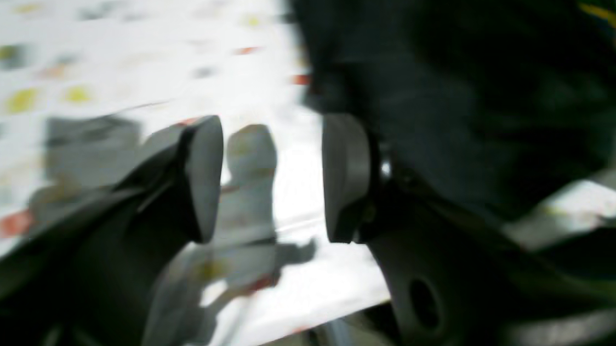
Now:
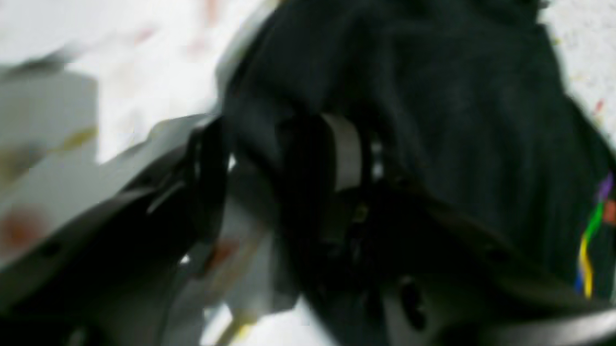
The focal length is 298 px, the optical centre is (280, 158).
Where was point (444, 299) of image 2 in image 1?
on the gripper
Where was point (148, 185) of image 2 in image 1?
on the gripper
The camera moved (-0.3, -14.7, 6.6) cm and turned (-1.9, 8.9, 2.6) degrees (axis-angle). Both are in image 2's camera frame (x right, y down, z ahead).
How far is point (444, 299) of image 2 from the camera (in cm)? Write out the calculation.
In image 1: it moves with the camera, so can't triangulate
Depth ≈ 6.3 cm
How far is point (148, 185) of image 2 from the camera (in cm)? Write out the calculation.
In image 1: it moves with the camera, so can't triangulate
Depth ≈ 7.8 cm
